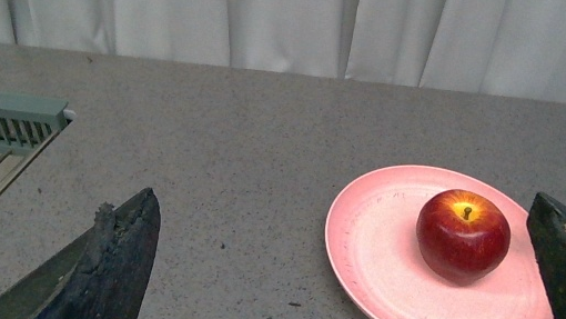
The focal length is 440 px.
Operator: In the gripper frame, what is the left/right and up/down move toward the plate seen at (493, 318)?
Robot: Right by 0.162 m / down by 0.276 m
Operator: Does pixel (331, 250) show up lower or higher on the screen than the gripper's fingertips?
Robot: Lower
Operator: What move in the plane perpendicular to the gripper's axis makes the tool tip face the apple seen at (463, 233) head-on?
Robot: Right by 0.133 m / down by 0.206 m
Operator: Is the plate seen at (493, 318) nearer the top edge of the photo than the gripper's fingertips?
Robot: No
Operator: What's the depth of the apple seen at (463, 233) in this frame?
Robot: ~0.383 m
